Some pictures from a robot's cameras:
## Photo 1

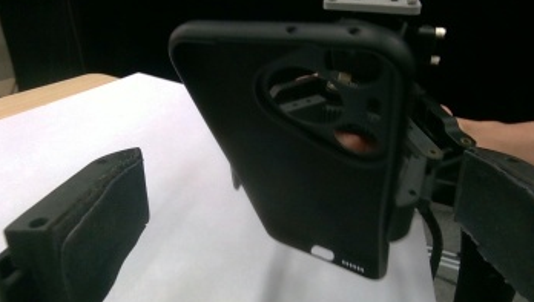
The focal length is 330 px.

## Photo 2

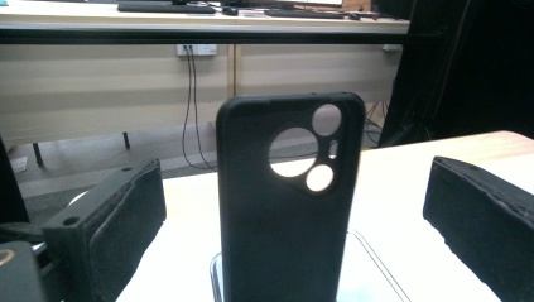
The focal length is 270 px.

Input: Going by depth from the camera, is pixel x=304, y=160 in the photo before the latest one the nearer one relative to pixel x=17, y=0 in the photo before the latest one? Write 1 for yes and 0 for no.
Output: 1
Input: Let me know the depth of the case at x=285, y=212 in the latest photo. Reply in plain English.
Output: Roughly 14.7cm from the viewpoint.
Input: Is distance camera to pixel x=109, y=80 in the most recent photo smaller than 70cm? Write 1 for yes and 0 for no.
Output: 0
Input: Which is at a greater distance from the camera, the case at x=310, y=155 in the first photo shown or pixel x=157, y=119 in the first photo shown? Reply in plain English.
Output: I'd go with pixel x=157, y=119 in the first photo shown.
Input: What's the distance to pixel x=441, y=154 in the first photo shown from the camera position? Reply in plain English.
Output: 16.2cm.
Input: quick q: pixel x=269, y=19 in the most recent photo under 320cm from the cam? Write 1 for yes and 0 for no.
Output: 1
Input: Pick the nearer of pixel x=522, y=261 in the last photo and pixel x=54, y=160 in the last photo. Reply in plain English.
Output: Should be pixel x=522, y=261 in the last photo.
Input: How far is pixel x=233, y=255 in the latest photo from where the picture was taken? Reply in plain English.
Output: Approximately 14.5cm.
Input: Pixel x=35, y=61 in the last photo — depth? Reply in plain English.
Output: Maybe 100.9cm.
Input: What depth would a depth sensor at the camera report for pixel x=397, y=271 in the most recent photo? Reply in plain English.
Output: It's about 24.0cm away.
